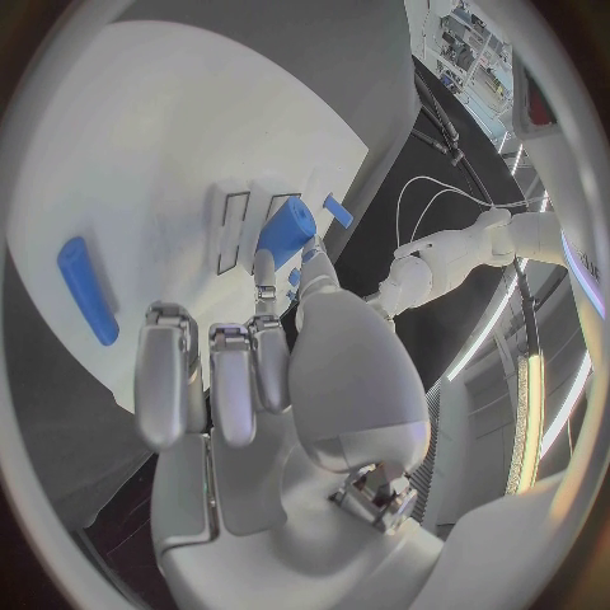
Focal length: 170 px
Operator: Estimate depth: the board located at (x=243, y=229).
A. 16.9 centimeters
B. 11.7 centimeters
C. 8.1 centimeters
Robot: B
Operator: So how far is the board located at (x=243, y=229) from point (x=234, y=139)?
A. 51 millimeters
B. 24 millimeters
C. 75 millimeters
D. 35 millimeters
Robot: A
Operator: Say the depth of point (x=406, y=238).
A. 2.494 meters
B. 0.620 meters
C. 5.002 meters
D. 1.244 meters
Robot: B
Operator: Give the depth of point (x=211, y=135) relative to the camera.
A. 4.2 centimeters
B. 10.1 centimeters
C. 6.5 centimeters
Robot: C
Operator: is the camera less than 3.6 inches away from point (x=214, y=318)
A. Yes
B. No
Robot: B
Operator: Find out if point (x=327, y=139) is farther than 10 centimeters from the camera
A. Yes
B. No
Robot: A
